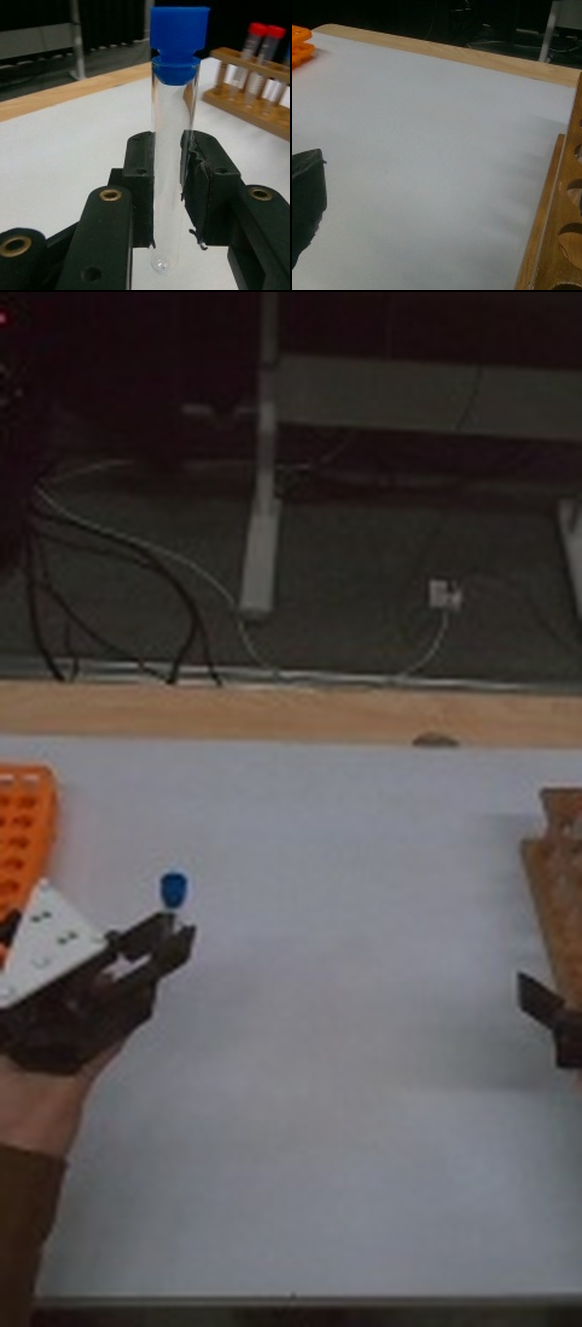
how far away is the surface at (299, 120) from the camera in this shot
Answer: 33.2 cm or so.
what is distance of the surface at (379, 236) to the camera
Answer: Roughly 21.4 cm from the viewpoint.
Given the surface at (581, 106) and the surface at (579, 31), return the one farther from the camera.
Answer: The surface at (579, 31) lies farther out.
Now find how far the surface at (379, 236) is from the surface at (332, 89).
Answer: approx 25.5 cm
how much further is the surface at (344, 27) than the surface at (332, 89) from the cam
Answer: It's 25.0 cm deeper.
